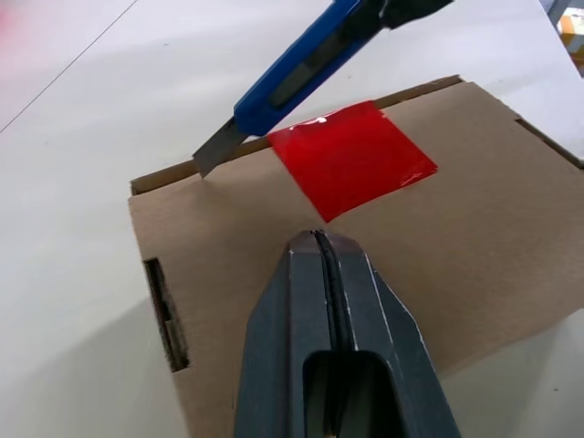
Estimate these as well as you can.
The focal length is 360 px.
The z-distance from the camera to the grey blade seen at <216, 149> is 5 inches.
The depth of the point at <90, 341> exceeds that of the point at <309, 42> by 2 inches.
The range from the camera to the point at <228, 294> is 4 inches.
